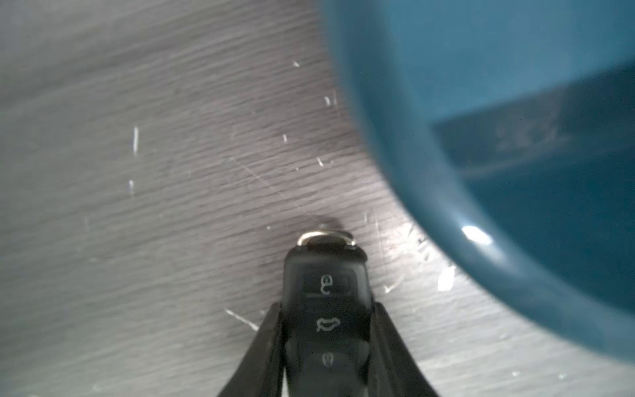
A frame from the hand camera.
(1) what is distance of the teal storage box near [515, 172] to the camera
Measure in centimetres. Leave out the unit.
Solution: 8.0
(2) Estimate the distance between the camera and the spot at [336, 353]. Measure in centimetres. Leave out the unit.
Solution: 7.4
(3) Estimate depth: the spot at [321, 351]. Measure in centimetres. Leave out the unit.
Solution: 7.4
(4) Report the depth value at the black car key near [326, 272]. Measure in centimetres. Leave out the unit.
Solution: 7.8
(5) depth from camera for the spot at [358, 168]
Measure in centimetres. Leave out the unit.
Solution: 8.7
(6) Checking: how far is the spot at [170, 101] from my camera right now (centimetres)? Leave out the unit.
Solution: 8.4
